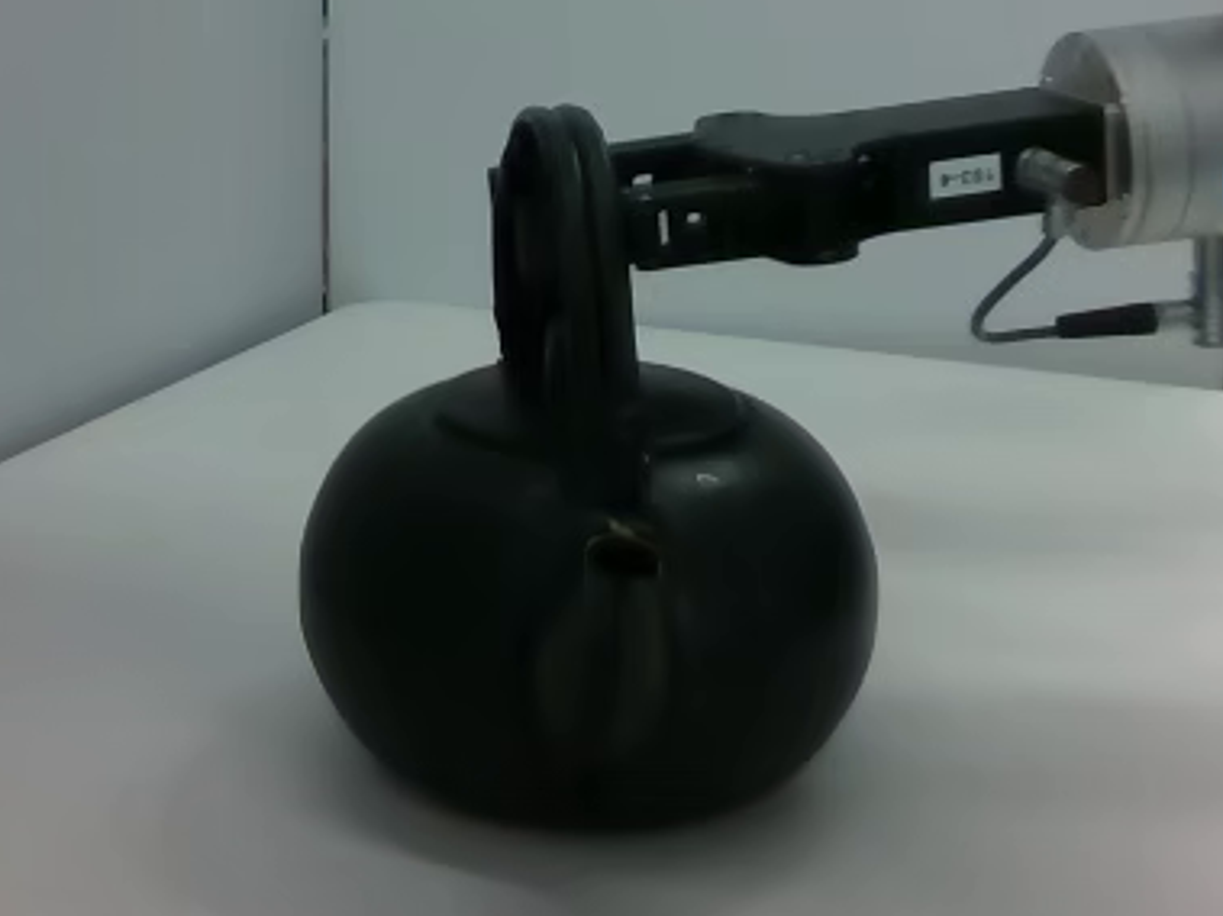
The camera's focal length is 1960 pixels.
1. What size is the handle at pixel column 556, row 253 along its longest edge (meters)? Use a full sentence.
The span of the handle at pixel column 556, row 253 along its longest direction is 0.077 m.
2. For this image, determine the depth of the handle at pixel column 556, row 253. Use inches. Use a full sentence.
Along the camera's viewing axis, the handle at pixel column 556, row 253 is 16.4 in out.
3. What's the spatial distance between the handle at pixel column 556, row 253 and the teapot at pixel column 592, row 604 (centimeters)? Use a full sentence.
From the handle at pixel column 556, row 253 to the teapot at pixel column 592, row 604 it is 7.4 cm.
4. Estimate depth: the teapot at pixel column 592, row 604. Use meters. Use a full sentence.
The z-distance from the camera to the teapot at pixel column 592, row 604 is 0.402 m.
